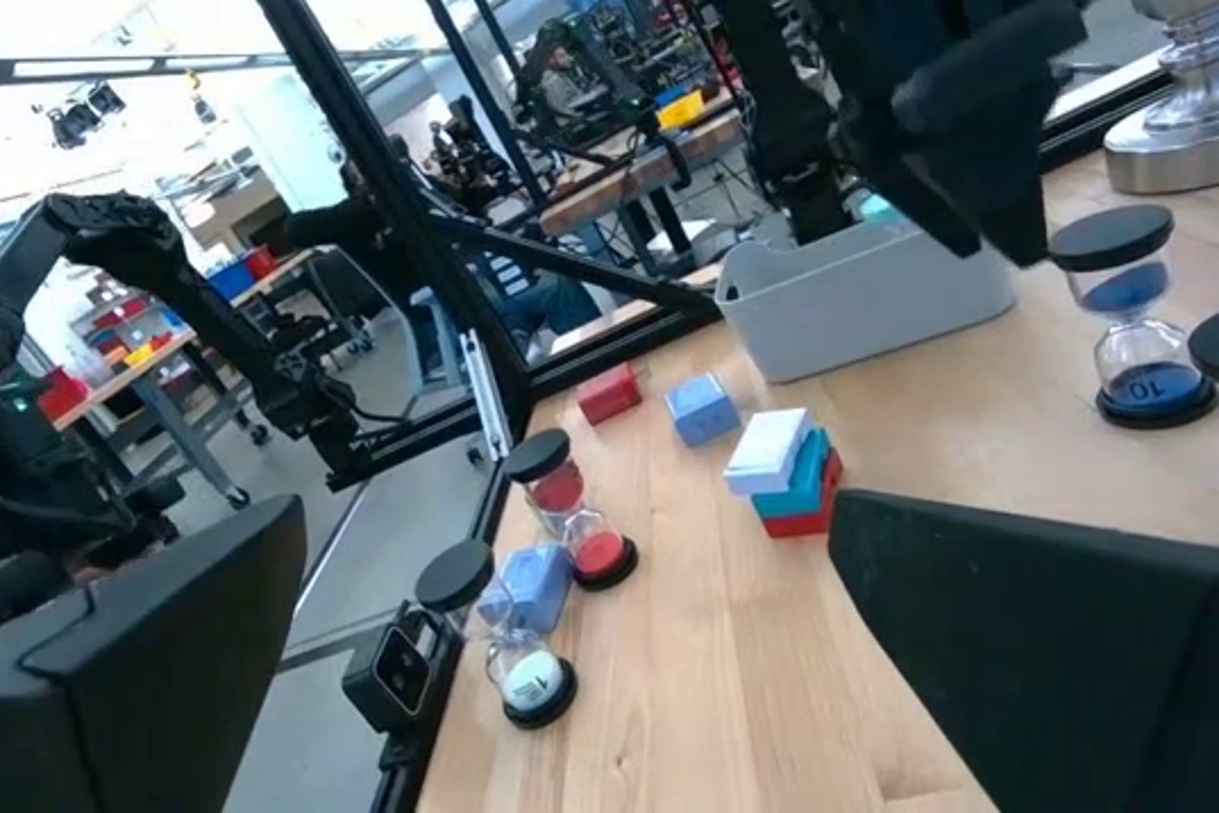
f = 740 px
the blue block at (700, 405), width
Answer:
That'd be about 4.2 cm.
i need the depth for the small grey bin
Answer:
It's roughly 52.5 cm from the lens.
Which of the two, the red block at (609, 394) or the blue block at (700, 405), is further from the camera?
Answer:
the red block
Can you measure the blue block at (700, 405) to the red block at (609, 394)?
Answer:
roughly 14.0 cm
